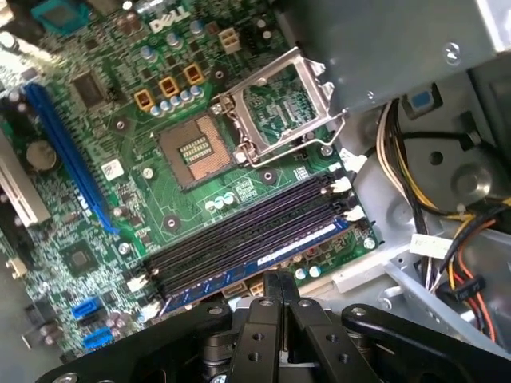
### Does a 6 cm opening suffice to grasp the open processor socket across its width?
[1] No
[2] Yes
[2] Yes

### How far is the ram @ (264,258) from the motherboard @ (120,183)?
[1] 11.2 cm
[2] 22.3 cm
[1] 11.2 cm

